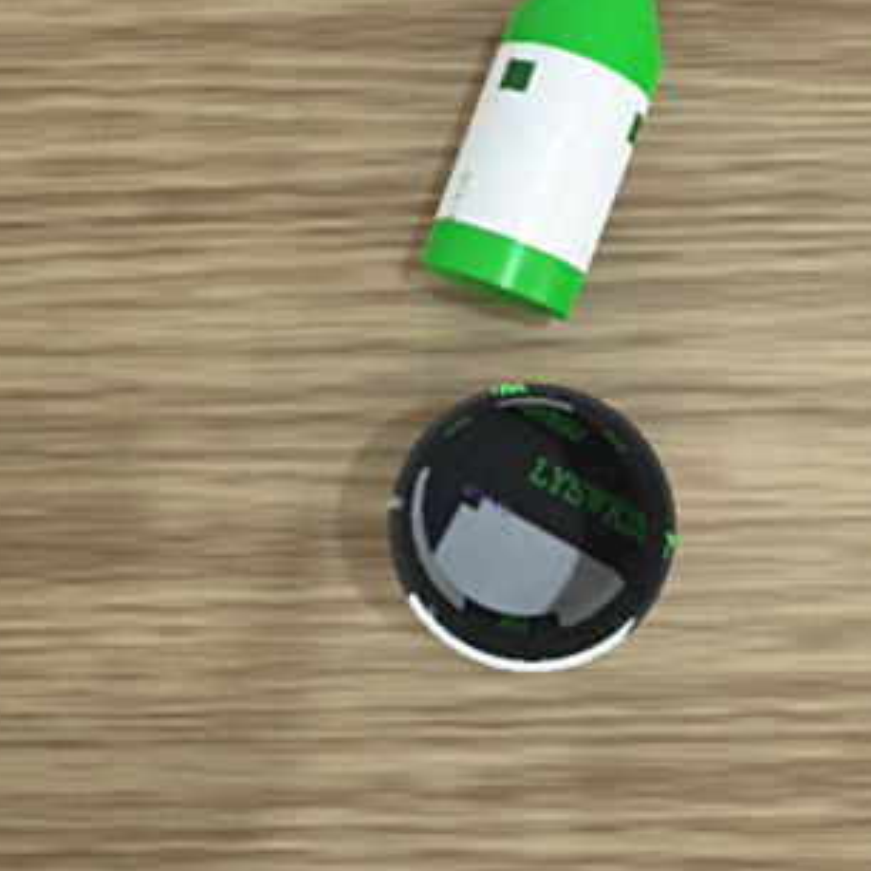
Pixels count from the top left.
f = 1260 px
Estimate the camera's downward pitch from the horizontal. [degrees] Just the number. 87
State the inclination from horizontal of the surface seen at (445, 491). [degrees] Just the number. 0
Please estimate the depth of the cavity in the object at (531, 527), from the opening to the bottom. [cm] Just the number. 7.3
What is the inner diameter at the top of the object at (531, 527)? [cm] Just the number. 7.6
